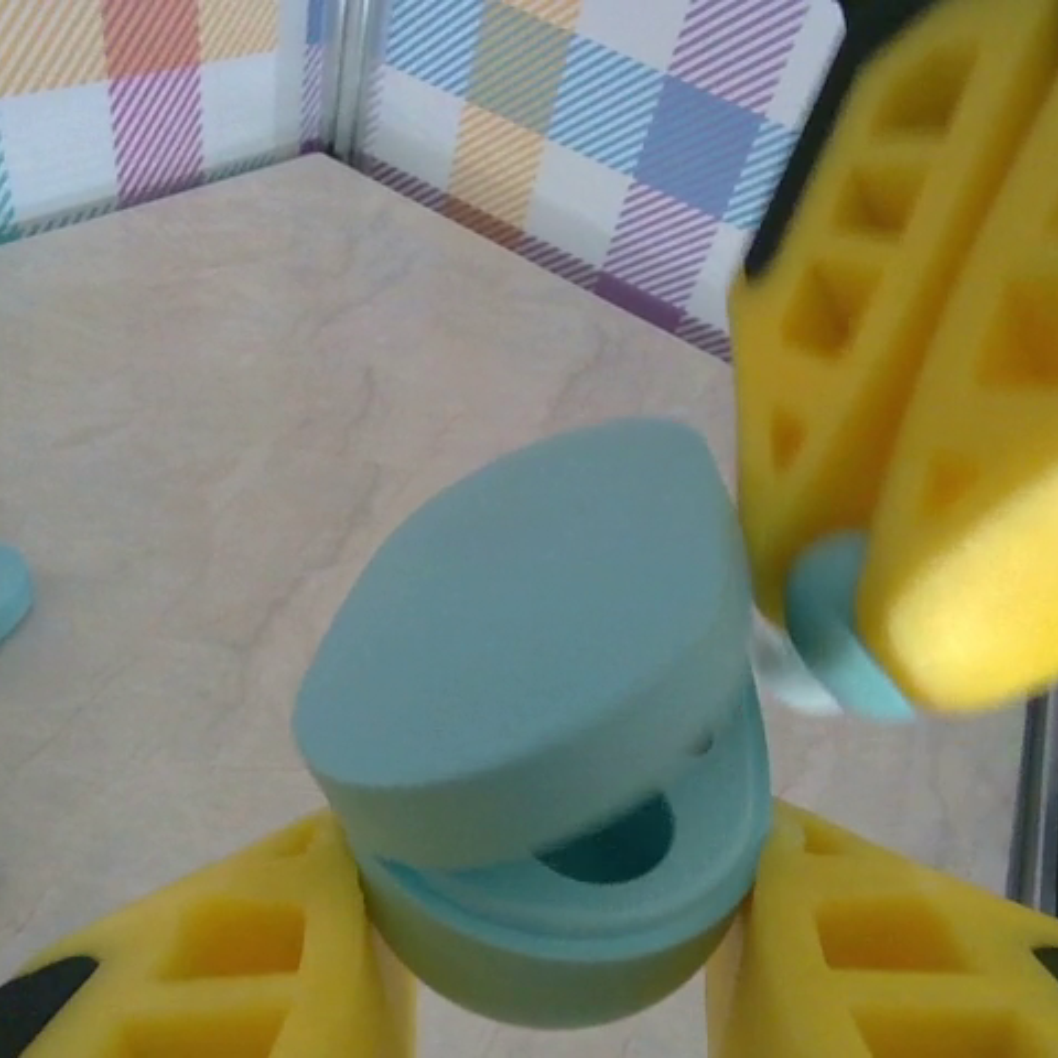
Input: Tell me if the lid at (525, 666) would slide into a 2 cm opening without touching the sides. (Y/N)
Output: N
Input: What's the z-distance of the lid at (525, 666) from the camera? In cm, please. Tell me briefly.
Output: From where the picture was taken, the lid at (525, 666) is about 6.8 cm away.
